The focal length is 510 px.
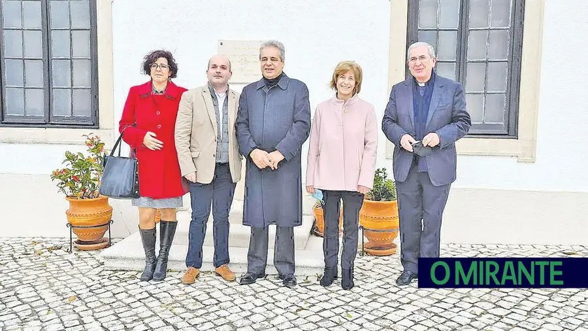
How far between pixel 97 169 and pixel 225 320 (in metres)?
2.93

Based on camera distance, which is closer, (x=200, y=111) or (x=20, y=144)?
(x=200, y=111)

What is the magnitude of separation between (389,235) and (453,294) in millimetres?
1275

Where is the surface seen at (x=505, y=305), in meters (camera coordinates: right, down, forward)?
(1.67, 1.11, 4.04)

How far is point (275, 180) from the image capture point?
4332 mm

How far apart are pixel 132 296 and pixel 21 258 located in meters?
2.02

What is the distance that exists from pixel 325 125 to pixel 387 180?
1.64 m

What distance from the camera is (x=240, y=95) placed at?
441 cm

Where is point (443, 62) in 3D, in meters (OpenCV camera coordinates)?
(1.82, -1.26, 6.22)

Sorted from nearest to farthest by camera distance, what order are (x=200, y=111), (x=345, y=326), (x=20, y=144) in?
1. (x=345, y=326)
2. (x=200, y=111)
3. (x=20, y=144)

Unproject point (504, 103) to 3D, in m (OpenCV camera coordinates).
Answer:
(2.53, -0.74, 6.12)

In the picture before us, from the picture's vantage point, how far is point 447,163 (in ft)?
14.2

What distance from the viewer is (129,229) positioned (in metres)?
6.35

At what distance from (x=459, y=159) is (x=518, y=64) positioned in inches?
51.0

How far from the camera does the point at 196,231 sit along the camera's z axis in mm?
4484

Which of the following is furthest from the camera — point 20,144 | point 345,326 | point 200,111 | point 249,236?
point 20,144

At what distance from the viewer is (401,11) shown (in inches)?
233

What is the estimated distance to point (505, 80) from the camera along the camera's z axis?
611 centimetres

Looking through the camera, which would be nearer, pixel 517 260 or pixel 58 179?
pixel 517 260

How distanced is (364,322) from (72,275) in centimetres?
286

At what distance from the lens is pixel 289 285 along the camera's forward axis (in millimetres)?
4449

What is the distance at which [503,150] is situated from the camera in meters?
5.95
